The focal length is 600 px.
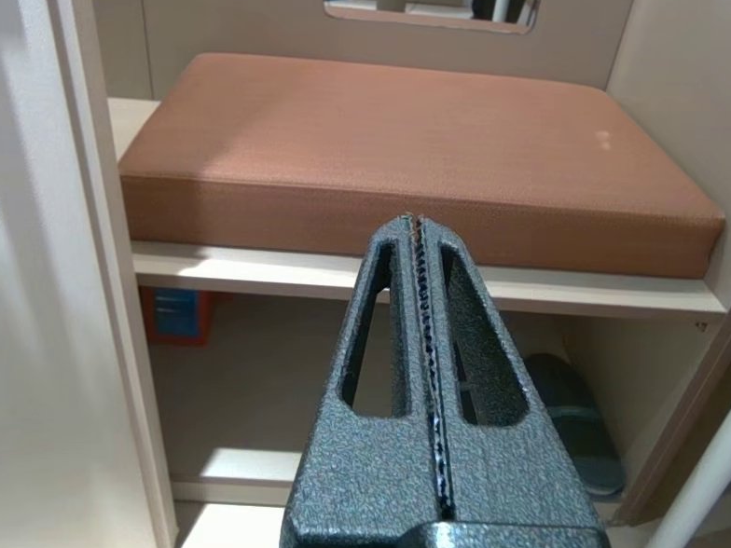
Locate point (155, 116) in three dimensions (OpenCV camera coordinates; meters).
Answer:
(-0.268, -0.201, 0.753)

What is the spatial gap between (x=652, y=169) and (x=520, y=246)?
21.5 cm

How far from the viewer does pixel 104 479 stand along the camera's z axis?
693 mm

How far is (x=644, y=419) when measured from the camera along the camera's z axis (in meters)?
0.839

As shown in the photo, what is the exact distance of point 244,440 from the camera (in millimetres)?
909

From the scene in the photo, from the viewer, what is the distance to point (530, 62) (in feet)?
3.315

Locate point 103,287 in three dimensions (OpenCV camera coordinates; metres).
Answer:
(-0.238, 0.012, 0.535)

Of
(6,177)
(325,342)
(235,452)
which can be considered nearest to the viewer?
(6,177)

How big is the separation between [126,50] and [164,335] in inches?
19.19

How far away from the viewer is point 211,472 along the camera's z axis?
2.822ft

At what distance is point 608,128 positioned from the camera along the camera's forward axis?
85.4 centimetres

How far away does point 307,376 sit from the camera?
1.025 m

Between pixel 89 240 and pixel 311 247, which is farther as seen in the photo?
pixel 311 247

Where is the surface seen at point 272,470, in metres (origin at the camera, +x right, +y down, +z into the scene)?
(-0.136, 0.286, 0.872)

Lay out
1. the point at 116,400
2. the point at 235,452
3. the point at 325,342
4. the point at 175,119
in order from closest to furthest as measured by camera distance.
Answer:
the point at 116,400
the point at 175,119
the point at 235,452
the point at 325,342

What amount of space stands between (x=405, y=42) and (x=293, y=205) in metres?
0.472

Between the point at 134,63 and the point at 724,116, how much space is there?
0.887 metres

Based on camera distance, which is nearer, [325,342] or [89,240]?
[89,240]

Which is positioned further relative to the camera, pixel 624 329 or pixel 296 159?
pixel 624 329

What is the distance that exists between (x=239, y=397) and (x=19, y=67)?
0.656 metres

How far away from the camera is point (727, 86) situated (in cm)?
70.1

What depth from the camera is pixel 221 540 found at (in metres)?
0.852

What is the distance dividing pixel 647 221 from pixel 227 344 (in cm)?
71.1
